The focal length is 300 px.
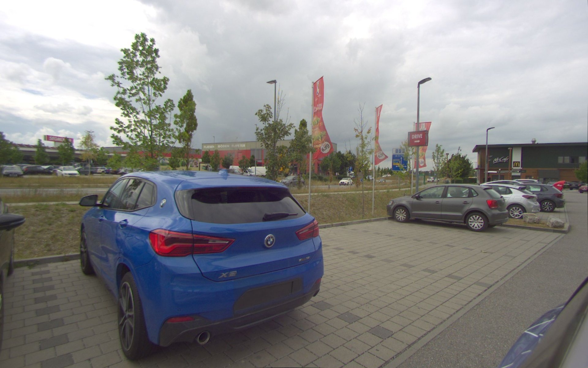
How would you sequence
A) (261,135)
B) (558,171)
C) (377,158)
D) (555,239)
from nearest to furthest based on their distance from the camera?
(555,239) < (261,135) < (377,158) < (558,171)

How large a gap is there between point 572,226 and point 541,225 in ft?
3.60

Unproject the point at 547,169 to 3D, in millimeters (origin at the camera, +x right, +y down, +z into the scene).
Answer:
(56290, -2274, 66400)

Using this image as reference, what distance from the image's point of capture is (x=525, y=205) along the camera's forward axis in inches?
496

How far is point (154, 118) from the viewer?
10.5 meters

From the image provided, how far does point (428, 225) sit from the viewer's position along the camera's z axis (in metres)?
10.2

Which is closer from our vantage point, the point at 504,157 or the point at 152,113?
the point at 152,113

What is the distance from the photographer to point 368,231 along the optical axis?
874 centimetres

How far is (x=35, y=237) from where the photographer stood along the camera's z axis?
10.0m

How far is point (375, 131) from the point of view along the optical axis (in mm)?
21893

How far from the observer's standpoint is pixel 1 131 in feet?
107

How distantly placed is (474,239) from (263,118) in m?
8.80

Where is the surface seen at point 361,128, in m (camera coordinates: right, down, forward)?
(4.45, -3.10, 18.99)

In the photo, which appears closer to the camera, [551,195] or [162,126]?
[162,126]

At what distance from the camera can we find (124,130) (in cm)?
1006

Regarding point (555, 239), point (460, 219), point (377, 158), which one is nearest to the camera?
point (555, 239)

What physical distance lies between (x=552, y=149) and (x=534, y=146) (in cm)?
320

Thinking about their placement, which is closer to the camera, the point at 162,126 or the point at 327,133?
the point at 162,126

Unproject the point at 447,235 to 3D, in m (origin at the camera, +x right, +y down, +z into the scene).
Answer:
(4.26, 1.45, 8.24)

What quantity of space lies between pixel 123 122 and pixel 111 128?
46 cm

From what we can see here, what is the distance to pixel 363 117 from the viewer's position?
62.4 ft

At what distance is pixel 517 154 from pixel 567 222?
2881 inches

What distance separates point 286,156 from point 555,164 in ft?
259
